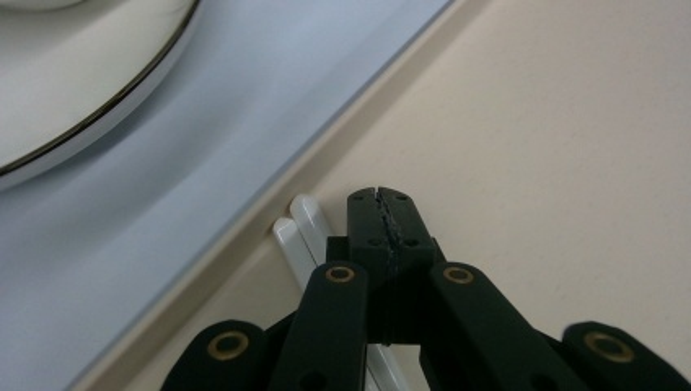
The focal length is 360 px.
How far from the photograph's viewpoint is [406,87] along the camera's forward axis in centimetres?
13.3

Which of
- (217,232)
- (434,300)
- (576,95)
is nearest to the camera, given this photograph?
(434,300)

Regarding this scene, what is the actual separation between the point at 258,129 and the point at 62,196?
0.225ft

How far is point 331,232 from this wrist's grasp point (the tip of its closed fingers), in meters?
0.015

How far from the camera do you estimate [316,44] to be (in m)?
0.141

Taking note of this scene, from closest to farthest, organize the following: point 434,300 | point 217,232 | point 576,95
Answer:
point 434,300 < point 217,232 < point 576,95

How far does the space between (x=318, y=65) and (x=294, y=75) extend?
0.010m

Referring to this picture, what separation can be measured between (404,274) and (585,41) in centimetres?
13.9

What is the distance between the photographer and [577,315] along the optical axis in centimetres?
11.5

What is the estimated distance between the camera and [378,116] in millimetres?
129

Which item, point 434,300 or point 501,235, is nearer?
point 434,300

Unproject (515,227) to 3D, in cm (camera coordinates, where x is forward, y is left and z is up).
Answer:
(12.2, -5.9, -1.1)

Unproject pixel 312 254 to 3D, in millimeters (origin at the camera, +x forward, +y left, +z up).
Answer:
(115, 11, -19)

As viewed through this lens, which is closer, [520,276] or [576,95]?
[520,276]

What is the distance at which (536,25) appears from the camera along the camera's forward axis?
0.147 meters

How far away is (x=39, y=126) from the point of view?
0.366 feet

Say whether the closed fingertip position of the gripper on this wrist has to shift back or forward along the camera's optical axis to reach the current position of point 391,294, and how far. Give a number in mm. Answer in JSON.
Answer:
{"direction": "back", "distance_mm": 38}

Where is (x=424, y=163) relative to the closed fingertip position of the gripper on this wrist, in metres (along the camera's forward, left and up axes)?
(0.013, -0.019, 0.019)

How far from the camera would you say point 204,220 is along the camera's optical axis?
0.118 meters

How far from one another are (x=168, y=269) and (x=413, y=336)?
8.0 cm

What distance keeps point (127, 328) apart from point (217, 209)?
44mm

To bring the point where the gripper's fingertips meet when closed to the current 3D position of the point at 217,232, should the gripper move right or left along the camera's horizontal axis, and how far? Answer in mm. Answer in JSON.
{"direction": "left", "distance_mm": 52}

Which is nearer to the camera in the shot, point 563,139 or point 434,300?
point 434,300

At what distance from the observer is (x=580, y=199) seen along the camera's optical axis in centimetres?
12.6

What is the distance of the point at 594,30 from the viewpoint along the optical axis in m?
0.148

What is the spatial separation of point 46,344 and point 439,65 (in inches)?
6.36

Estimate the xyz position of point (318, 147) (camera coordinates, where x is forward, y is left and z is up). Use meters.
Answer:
(0.119, 0.009, 0.016)
